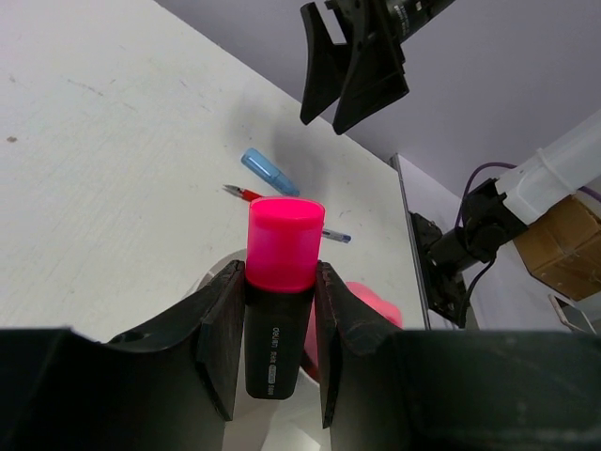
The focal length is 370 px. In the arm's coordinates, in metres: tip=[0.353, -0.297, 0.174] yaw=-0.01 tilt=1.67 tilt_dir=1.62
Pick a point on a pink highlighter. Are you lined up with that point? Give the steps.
Pink highlighter: pixel (285, 225)
Spot straight below the gripper: (280, 270)
Error right in the image ~ -0.015 m
Error up in the image ~ -0.006 m (measured parallel to the ground, though from here the point appears above the landing spot)
Image right, in the arm's axes = (cos(yaw), sin(yaw)) = (cos(-0.01), sin(-0.01)) = (1.000, -0.010)
Image up, in the arm's axes = (-sin(yaw), cos(yaw)) = (0.010, 1.000)
Move = error right * image right + error up * image up = -0.015 * (1.000, -0.010) + (-0.006) * (0.010, 1.000) = (-0.015, -0.006) m
Target = tip + move = (0.353, -0.297) + (-0.015, -0.006) = (0.338, -0.303) m
Distance to move = sqrt((-0.015)**2 + (-0.006)**2) = 0.016 m
Lined up (within 0.02 m)? 0.016 < 0.02, so yes
